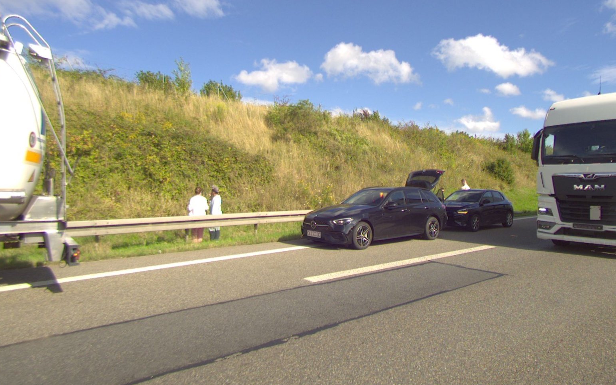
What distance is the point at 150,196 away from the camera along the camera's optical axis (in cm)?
1288

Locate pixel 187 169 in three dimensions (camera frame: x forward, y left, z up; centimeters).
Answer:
(1426, 428, 78)

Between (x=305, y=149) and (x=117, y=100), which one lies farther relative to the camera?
(x=305, y=149)

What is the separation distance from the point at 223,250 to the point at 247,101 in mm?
19105

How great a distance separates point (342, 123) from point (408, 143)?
651cm

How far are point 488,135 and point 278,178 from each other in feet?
127

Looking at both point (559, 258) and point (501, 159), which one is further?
point (501, 159)

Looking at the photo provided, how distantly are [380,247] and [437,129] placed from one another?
105ft

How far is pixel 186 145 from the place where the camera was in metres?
14.9

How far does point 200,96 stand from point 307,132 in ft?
21.7

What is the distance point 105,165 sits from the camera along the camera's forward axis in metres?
13.3

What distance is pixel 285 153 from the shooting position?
19958 mm

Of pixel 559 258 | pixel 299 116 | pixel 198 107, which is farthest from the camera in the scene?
pixel 299 116

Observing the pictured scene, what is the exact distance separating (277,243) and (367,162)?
14.9 metres

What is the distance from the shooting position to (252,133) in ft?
71.1

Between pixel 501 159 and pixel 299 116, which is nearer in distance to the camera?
pixel 299 116

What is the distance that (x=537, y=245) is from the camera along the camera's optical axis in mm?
9928

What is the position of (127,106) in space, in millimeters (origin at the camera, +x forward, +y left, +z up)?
(18464, 8232, 3821)

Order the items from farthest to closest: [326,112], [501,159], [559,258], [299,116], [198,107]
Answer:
[501,159]
[326,112]
[299,116]
[198,107]
[559,258]

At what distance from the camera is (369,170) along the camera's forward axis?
22084 mm

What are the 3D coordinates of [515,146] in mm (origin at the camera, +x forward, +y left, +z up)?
(43951, -23692, 5057)

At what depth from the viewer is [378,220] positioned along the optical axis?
9.60 meters

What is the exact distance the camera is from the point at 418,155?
2993cm
